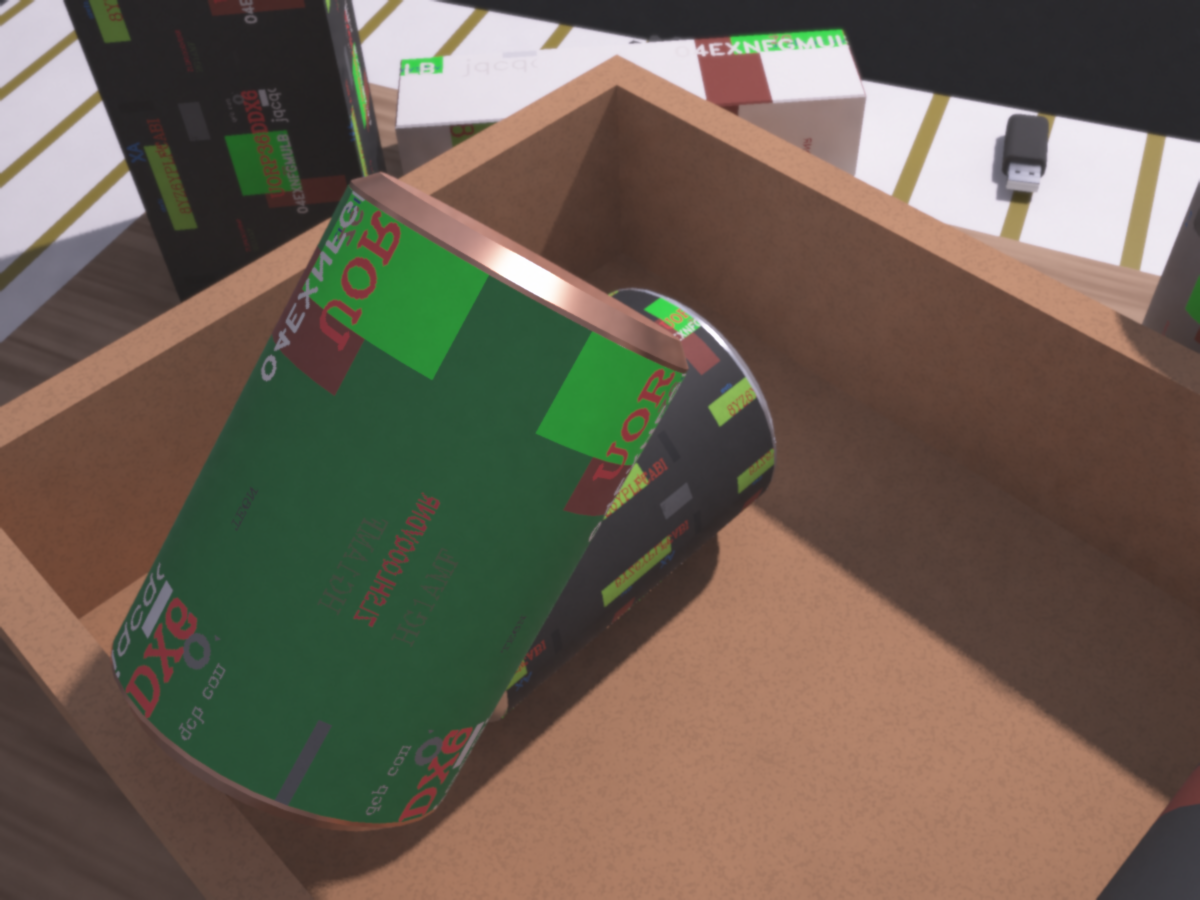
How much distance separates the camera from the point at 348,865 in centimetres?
31.4

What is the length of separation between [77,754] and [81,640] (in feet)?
0.27

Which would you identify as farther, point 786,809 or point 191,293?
point 191,293

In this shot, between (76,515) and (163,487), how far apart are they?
2.6 centimetres

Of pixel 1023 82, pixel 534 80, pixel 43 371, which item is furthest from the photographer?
pixel 1023 82

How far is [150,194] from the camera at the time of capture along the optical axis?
1.372 ft

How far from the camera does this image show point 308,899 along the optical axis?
0.771 ft

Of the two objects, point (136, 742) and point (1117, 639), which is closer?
point (136, 742)

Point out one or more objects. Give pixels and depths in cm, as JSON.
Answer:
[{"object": "can", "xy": [388, 514], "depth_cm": 21.1}]

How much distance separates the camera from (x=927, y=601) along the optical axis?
35.9cm

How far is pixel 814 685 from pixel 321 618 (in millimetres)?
171

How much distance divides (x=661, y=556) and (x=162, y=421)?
5.73 inches

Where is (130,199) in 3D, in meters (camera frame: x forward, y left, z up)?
(0.505, 0.191, 0.102)

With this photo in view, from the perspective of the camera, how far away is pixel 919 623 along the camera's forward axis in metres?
0.35

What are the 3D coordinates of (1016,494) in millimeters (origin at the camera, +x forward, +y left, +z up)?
(381, -128, -14)

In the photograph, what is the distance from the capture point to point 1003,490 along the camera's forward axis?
38.5 cm

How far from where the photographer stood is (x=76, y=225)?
1.626 ft

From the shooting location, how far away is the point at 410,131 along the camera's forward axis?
1.534 feet
